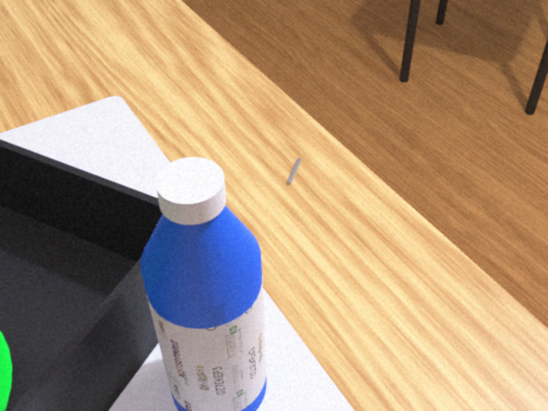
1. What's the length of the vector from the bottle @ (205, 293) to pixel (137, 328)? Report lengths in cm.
~12 cm
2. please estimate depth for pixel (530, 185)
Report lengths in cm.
~169 cm
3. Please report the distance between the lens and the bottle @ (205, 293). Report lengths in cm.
~30 cm
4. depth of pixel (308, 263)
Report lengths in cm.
~48 cm
